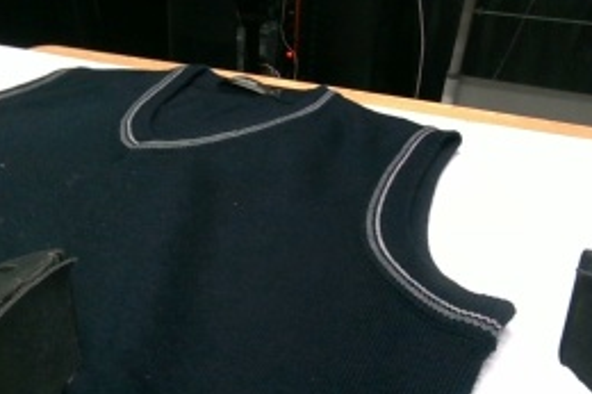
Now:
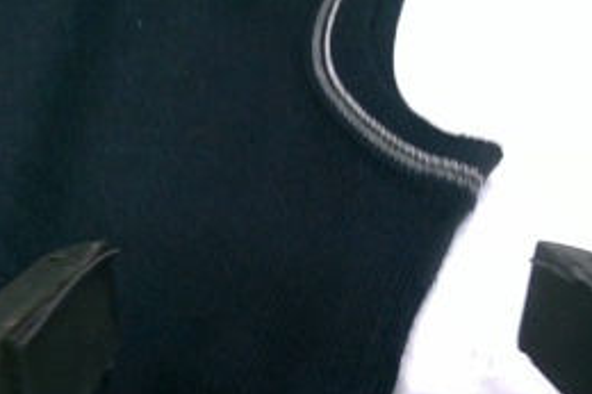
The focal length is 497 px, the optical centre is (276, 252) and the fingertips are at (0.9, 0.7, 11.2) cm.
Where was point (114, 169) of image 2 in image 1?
[222, 305]
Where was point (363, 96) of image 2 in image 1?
[406, 263]
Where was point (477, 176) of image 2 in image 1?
[496, 324]
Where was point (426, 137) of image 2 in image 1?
[457, 295]
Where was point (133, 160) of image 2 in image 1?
[232, 297]
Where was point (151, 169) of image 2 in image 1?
[249, 307]
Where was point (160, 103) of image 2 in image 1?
[252, 258]
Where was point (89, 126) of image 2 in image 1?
[202, 274]
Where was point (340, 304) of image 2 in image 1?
out of view
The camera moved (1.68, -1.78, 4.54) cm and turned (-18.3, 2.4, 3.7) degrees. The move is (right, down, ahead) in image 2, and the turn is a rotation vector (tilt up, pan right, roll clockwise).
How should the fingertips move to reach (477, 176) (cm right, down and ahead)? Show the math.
In image 1: (496, 324)
Lens distortion: small
Corrected for the turn = (496, 324) rotated by (18.3, -2.4, -3.7) degrees = (472, 150)
Disparity in y = 150 - 176 = -26 px
Pixels from centre = 150 - 252 = -102 px
Depth = (focal length * move down - pixels from centre * move ahead) / disparity = (497 * (-1.78) - (-102) * 4.54) / (-26) = (-884.66 - (-463.08)) / (-26) = -421.58 / (-26) = 16.2 cm
Right of the camera = (x - centre x) * depth / focal length = (477 - 276) * 16.2 / 497 = 6.6 cm
Down from the camera = (y - centre y) * depth / focal length = (176 - 252) * 16.2 / 497 = -2.5 cm
Offset = (right, down, depth) - fingertips = (6.6, -2.5, 16.2) - (0.9, 0.7, 11.2) = (5.7, -3.2, 5.0) cm
Would the fingertips close on that exact spot? no
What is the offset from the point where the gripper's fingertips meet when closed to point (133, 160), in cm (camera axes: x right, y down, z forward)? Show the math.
In image 1: (232, 297)
Lens distortion: small
Corrected for the turn = (232, 297) rotated by (18.3, -2.4, -3.7) degrees = (207, 140)
Disparity in x = 207 - 133 = 74 px
Pixels from centre = 207 - 276 = -69 px
Depth = (focal length * move right - pixels from centre * move ahead) / disparity = (497 * 1.68 - (-69) * 4.54) / 74 = (834.96 - (-313.26)) / 74 = 1148.22 / 74 = 15.5 cm
Right of the camera = (x - centre x) * depth / focal length = (133 - 276) * 15.5 / 497 = -4.5 cm
Down from the camera = (y - centre y) * depth / focal length = (160 - 252) * 15.5 / 497 = -2.9 cm
Offset = (right, down, depth) - fingertips = (-4.5, -2.9, 15.5) - (0.9, 0.7, 11.2) = (-5.4, -3.6, 4.3) cm
Would the fingertips close on that exact spot? no
